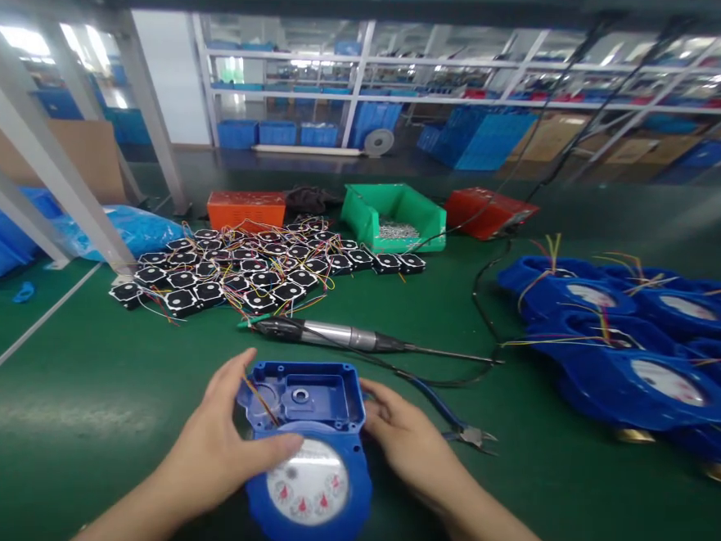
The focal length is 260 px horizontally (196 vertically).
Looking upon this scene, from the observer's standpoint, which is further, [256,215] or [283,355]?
[256,215]

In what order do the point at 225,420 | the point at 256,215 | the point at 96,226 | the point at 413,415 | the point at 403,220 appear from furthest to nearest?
the point at 403,220, the point at 256,215, the point at 96,226, the point at 413,415, the point at 225,420

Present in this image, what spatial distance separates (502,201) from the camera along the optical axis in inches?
28.49

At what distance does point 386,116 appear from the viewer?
12.997 ft

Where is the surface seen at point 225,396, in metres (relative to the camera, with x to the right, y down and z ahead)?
(-0.101, 0.130, 0.176)

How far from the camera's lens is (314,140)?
4.050 m

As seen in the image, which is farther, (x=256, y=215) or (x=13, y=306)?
(x=256, y=215)

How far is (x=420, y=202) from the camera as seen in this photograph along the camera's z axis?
63.8cm

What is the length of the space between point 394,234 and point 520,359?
1.174 ft

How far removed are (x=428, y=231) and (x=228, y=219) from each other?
1.415 feet

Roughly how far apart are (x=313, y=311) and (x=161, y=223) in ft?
1.283

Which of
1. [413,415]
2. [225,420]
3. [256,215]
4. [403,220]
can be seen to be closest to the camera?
[225,420]

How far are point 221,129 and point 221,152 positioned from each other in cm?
43.3

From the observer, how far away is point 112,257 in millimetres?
336

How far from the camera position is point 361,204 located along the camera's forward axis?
0.588 metres

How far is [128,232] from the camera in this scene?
1.235 ft

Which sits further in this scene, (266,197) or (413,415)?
(266,197)

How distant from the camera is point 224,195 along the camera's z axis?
1.707 feet

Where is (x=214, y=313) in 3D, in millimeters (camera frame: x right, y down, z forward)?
(-223, 89, 356)

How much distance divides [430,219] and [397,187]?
162 millimetres

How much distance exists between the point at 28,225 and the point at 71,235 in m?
0.069

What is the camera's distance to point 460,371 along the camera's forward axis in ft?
1.243

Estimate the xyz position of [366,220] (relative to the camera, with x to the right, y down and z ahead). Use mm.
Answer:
(6, -138, 567)
